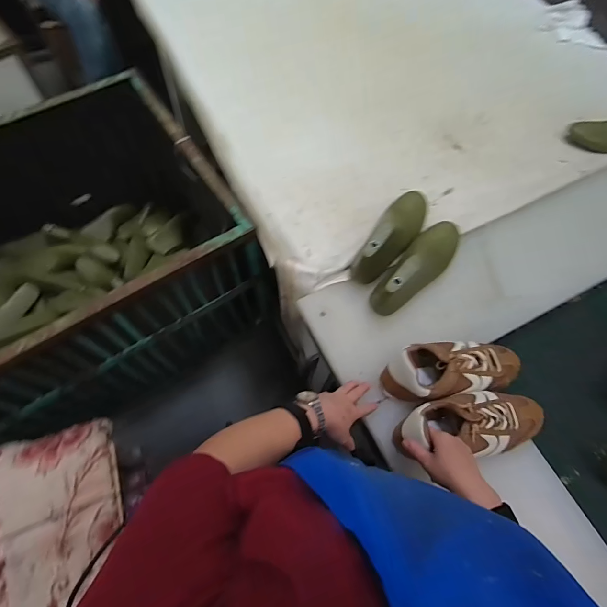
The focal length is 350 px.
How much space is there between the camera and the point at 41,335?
2.221 ft

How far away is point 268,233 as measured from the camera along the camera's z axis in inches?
31.14

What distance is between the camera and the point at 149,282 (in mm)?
748

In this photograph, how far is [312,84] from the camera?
938 mm

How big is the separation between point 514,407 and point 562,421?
187 millimetres

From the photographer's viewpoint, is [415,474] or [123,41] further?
[123,41]

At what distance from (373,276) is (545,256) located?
0.763 metres

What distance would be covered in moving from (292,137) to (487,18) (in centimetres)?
84.9

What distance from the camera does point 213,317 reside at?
1040 millimetres

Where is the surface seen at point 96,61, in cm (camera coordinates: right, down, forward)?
(-90.3, -105.3, 153.5)

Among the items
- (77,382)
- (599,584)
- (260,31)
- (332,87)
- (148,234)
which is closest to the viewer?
(599,584)

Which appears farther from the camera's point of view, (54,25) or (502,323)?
(54,25)

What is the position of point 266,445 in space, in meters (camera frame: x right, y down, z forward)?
(-0.044, 0.168, 0.416)

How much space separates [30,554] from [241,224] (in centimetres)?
73.1

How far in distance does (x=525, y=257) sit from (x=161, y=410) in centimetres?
127.6

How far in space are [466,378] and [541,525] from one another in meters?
0.263

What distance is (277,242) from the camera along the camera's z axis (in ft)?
2.565

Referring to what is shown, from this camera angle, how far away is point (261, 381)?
4.223 ft

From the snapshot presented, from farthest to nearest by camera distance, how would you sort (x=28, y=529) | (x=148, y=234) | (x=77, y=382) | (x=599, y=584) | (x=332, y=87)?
(x=148, y=234) > (x=332, y=87) > (x=77, y=382) > (x=28, y=529) > (x=599, y=584)

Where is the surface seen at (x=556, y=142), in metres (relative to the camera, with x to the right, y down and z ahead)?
(0.694, -0.441, 0.966)

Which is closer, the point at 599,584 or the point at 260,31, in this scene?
the point at 599,584

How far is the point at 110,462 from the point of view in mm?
706

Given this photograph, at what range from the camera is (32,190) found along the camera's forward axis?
118.4 cm
